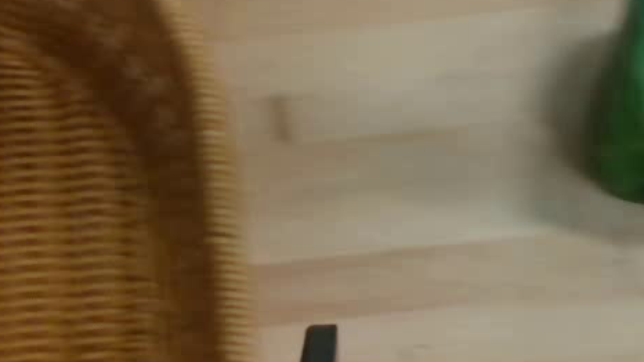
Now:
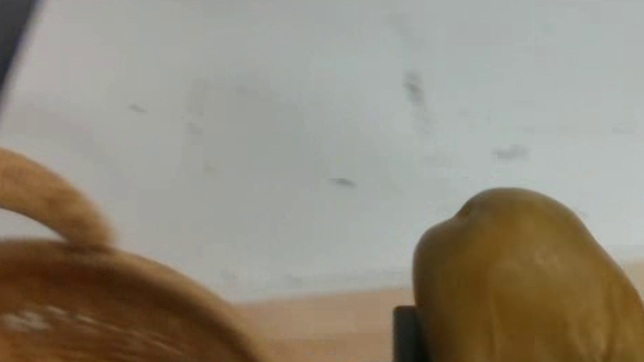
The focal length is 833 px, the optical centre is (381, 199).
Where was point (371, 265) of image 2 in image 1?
out of view
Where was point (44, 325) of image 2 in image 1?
out of view
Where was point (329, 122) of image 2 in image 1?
out of view
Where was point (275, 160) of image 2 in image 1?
out of view
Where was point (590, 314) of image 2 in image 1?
out of view
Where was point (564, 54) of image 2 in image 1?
out of view
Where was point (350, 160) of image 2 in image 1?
out of view
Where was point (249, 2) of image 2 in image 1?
out of view
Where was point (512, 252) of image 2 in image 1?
out of view
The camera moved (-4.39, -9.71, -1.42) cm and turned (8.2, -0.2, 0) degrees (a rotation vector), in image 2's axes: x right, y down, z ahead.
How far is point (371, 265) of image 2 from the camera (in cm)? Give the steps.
Match in image 1: out of view, so can't triangulate
Estimated depth ~ 39.1 cm
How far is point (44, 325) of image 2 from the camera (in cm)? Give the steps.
Match in image 1: out of view, so can't triangulate
Estimated depth ~ 33.9 cm
